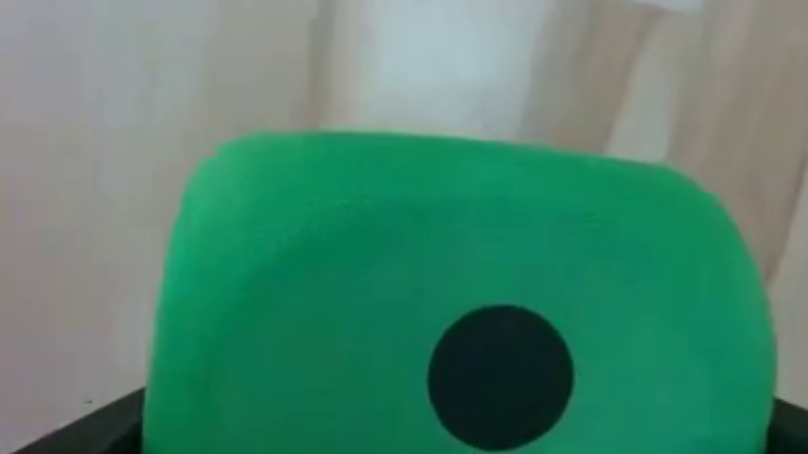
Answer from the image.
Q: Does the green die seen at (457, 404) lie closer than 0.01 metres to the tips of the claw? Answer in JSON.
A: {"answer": false}
